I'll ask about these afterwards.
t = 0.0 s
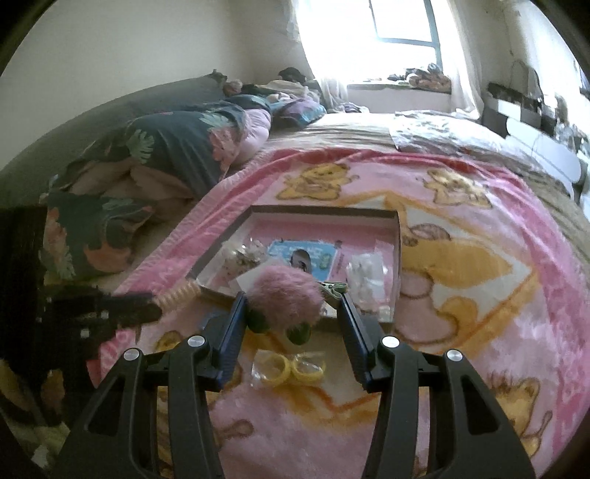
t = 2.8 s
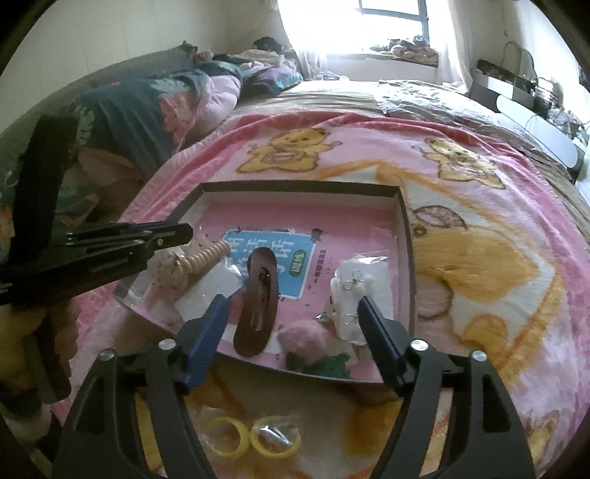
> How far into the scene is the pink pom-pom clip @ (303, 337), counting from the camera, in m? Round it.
0.15 m
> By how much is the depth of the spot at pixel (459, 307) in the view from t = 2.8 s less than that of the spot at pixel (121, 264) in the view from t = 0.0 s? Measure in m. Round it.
0.29 m
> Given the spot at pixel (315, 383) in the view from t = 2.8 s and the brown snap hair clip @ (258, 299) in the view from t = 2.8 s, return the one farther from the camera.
the brown snap hair clip @ (258, 299) in the view from t = 2.8 s
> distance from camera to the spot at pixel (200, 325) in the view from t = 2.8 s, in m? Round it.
0.09 m
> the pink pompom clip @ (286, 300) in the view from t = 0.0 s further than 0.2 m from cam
no
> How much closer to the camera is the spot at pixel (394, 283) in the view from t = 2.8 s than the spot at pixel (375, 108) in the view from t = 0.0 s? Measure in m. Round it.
2.05 m
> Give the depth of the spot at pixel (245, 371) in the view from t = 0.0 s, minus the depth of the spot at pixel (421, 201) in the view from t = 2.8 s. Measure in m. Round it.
-0.06 m
